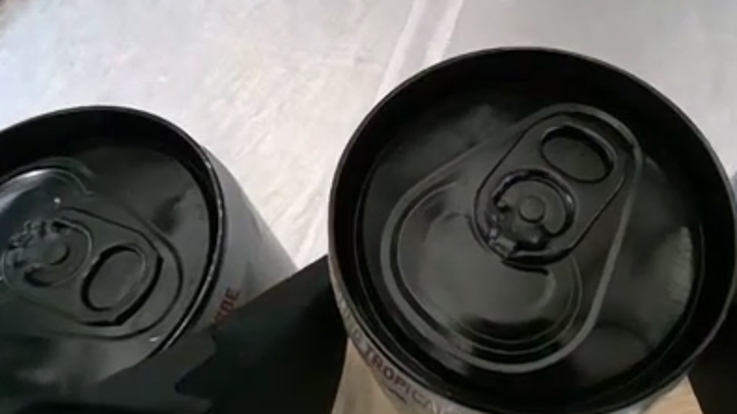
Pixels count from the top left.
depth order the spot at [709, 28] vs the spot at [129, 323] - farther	spot at [709, 28]
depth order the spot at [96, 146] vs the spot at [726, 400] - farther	spot at [96, 146]
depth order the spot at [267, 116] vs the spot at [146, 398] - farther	spot at [267, 116]
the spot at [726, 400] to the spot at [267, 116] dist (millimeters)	300
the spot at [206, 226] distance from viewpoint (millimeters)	100
